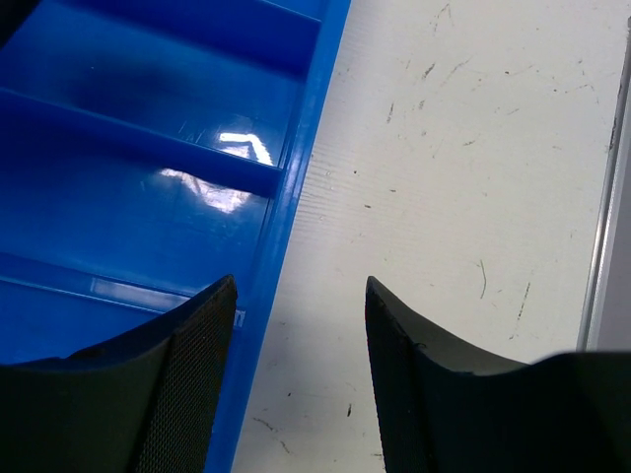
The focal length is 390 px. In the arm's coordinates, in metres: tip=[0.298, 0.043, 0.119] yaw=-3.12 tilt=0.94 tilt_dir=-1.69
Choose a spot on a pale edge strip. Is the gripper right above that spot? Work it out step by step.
Pale edge strip: at (603, 197)
Spot straight below the gripper: (276, 273)
Offset right in the image ~ 0.259 m
Offset up in the image ~ 0.059 m
Image right, in the arm's axes = (cos(yaw), sin(yaw)) = (cos(-3.12), sin(-3.12)) = (-1.000, -0.022)
Image up, in the arm's axes = (-sin(yaw), cos(yaw)) = (0.022, -1.000)
Move = offset right * image right + offset up * image up = 0.259 * (-1.000, -0.022) + 0.059 * (0.022, -1.000) = (-0.258, -0.065) m
New position = tip + move = (0.298, 0.043) + (-0.258, -0.065) = (0.040, -0.022) m
Distance to move = sqrt((-0.258)**2 + (-0.065)**2) = 0.266 m
Lined up (within 0.02 m)? 0.266 >= 0.02, so no
